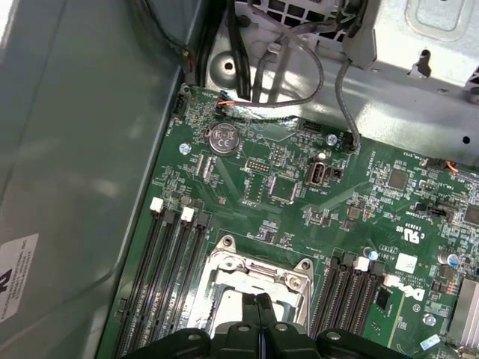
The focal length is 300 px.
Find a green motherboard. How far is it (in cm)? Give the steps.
Position in the image: (382, 216)
Edge pixels: (138, 220), (460, 289)
Size in the image = sqrt((460 - 138)^2 + (289 - 220)^2) = 329 px
Actual size: about 22.8 cm
Depth = focal length * actual size / size in the image = 300 * 22.8 / 329 = 20.8 cm
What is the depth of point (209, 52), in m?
0.221
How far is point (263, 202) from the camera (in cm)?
20.3
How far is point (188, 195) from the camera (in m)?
0.203
